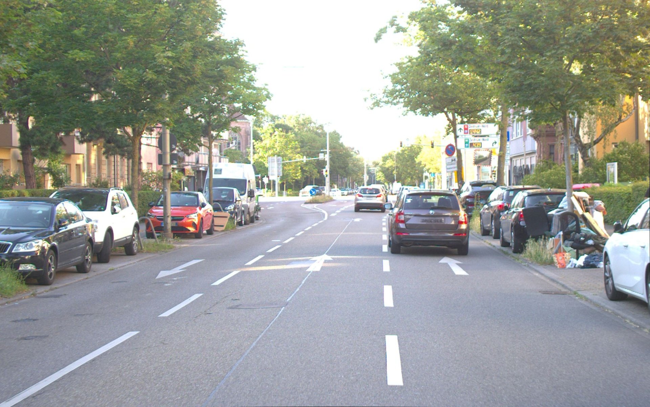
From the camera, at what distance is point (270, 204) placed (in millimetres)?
59904

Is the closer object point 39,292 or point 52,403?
point 52,403

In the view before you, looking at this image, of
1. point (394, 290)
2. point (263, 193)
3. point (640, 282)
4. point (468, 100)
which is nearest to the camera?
point (640, 282)

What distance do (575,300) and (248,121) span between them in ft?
87.9

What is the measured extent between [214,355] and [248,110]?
3163 centimetres

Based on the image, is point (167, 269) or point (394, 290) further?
point (167, 269)

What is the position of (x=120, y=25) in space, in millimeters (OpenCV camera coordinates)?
(-4883, -4161, 28003)

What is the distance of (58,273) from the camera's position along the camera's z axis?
19.6 metres

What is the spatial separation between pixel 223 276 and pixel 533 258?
24.2ft

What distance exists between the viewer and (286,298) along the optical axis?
16025 mm

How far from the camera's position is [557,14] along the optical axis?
2234 cm

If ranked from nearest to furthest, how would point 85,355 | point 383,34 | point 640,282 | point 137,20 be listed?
point 85,355 → point 640,282 → point 137,20 → point 383,34

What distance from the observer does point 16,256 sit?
1884 centimetres

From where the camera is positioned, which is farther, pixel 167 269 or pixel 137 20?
pixel 137 20

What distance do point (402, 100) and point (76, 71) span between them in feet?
86.2

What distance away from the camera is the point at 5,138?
173ft

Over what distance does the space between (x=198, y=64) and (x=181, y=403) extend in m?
19.9

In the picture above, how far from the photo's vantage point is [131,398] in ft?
27.7

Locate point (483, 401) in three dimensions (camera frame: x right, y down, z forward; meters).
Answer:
(1.16, 1.45, 8.39)

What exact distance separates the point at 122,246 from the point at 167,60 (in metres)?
4.65

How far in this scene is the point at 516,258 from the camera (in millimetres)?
25308

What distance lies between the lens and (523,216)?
26.5 meters

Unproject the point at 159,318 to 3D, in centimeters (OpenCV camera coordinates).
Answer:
(-199, 144, 1416)
